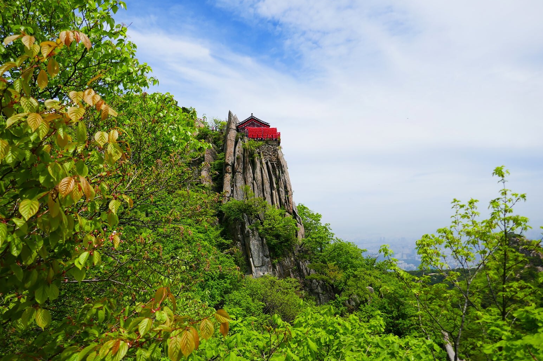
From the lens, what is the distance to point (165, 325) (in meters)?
2.09

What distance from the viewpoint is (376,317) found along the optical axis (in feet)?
21.2

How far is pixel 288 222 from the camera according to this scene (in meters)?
31.2

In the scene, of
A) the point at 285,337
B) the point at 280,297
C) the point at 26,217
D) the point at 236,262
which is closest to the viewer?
the point at 26,217

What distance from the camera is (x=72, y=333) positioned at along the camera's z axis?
290cm

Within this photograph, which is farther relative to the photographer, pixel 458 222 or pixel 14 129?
pixel 458 222

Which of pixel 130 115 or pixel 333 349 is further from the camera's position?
pixel 130 115

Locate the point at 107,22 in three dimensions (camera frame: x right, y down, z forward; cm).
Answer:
(-373, -361, 593)

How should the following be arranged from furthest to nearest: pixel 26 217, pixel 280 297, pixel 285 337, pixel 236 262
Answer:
pixel 236 262
pixel 280 297
pixel 285 337
pixel 26 217

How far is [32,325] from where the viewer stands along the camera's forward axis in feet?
13.2

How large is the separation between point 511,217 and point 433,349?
8182 mm

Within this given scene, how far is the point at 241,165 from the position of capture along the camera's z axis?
35.5 meters

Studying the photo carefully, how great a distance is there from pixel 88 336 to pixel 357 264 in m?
30.8

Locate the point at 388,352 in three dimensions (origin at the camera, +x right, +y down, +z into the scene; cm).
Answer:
(203, 300, 461)

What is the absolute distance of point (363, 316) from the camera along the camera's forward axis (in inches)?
921

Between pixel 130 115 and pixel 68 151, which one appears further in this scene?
pixel 130 115

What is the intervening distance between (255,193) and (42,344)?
31440 mm

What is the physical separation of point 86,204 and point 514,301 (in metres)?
23.7

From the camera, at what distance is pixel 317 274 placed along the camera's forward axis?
28.4 metres

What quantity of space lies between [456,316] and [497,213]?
5.27 m

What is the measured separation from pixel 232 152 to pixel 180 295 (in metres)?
30.0

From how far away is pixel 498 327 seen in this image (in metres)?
7.50

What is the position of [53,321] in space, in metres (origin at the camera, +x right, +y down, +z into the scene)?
(-4.84, 3.14, 5.81)
